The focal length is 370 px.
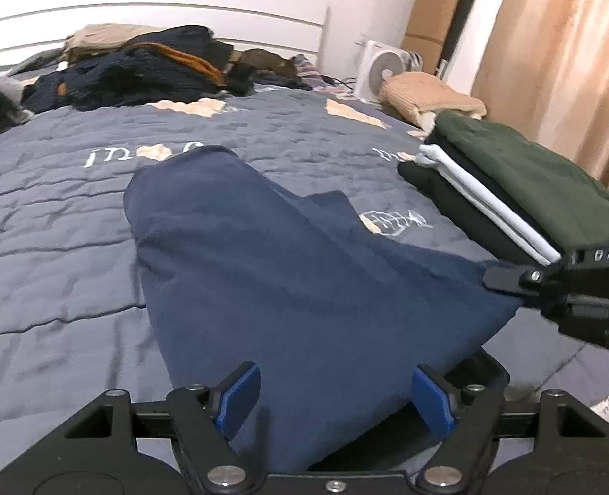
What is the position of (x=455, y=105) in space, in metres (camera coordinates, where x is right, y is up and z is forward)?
(0.685, 0.678, 1.534)

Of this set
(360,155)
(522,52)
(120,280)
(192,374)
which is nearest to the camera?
(192,374)

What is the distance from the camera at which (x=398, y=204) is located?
546 mm

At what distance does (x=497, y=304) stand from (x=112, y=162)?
520 mm

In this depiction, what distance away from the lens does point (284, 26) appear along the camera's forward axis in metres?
1.67

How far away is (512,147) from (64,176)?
0.69 metres

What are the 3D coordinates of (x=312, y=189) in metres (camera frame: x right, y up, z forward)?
(0.011, 0.084, 0.529)

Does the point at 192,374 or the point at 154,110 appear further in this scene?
the point at 154,110

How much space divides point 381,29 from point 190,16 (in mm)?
1130

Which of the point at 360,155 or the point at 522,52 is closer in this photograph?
the point at 360,155

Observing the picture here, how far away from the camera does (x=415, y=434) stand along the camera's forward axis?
20.3cm

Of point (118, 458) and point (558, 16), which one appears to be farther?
point (558, 16)

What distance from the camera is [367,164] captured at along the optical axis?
0.67 m

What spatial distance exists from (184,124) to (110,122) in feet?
0.53

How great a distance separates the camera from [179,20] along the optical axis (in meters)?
1.44

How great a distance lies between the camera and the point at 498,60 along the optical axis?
56.85 inches

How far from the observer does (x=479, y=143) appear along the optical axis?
515 mm

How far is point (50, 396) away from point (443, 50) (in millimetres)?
2183

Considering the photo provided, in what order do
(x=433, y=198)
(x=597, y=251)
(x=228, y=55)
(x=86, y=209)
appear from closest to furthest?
(x=597, y=251), (x=86, y=209), (x=433, y=198), (x=228, y=55)

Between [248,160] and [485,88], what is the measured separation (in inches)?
60.31

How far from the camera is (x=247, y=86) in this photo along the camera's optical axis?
1068mm

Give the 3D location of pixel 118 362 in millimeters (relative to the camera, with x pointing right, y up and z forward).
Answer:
(-129, -75, 221)

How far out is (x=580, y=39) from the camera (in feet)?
3.28
